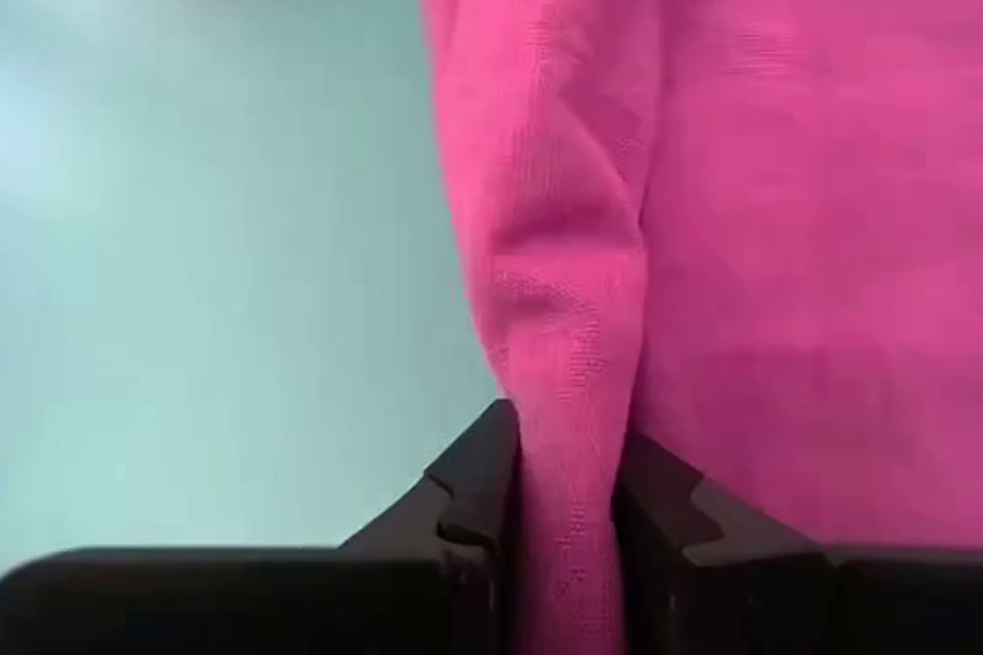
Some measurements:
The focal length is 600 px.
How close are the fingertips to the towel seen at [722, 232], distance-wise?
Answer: I'd put it at 5.3 cm.
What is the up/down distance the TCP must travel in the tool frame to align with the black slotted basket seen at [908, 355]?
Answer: I can't answer that: there isn't a black slotted basket in the photo.
